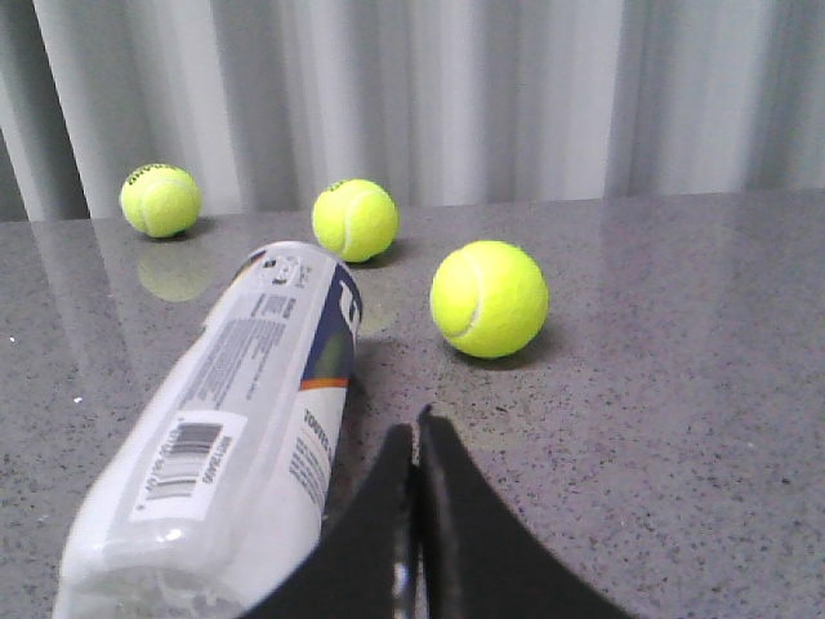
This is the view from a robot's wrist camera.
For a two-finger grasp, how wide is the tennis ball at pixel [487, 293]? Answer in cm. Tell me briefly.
Roughly 6.3 cm.
